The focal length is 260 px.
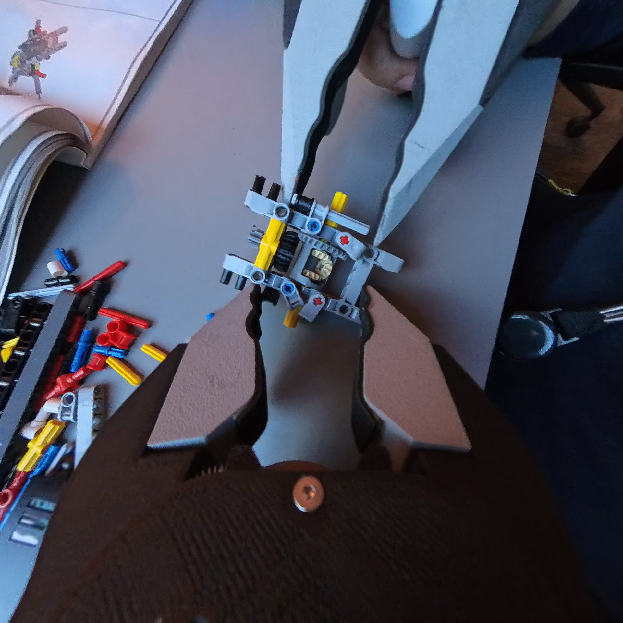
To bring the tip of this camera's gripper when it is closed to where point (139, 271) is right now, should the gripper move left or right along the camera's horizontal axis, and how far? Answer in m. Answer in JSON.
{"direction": "left", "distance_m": 0.107}

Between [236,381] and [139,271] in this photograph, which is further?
[139,271]

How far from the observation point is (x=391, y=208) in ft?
0.39

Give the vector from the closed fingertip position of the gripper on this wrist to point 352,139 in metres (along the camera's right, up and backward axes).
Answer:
(0.029, 0.105, -0.030)

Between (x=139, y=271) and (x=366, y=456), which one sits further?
(x=139, y=271)

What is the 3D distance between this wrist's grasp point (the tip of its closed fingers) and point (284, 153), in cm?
6.7

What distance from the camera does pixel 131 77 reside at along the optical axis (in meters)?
0.20

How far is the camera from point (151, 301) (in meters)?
0.16

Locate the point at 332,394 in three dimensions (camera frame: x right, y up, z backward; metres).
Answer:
(0.011, -0.045, -0.142)

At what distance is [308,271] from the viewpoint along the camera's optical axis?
5.38 inches

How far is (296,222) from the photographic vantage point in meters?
0.13

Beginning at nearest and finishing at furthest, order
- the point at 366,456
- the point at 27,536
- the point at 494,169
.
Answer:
the point at 366,456
the point at 27,536
the point at 494,169

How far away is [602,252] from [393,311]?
14.1 cm

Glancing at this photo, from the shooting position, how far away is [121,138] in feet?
0.62

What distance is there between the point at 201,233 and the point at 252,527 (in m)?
0.16

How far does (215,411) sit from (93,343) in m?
0.13

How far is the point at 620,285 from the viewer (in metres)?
0.14

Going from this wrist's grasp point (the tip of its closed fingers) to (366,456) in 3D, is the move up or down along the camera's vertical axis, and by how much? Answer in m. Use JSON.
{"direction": "down", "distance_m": 0.048}

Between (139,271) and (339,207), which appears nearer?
(339,207)

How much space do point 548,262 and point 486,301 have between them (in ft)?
0.21

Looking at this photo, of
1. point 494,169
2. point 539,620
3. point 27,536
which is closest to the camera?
point 539,620

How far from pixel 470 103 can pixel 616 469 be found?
6.91 inches

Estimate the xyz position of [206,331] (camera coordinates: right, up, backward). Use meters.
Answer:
(-0.039, -0.007, -0.098)

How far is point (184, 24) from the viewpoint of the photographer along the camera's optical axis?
0.22 meters

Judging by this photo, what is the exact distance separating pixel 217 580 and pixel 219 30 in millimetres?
326

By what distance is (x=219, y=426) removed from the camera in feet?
0.21

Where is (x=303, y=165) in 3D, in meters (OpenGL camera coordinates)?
(-0.004, 0.067, -0.120)
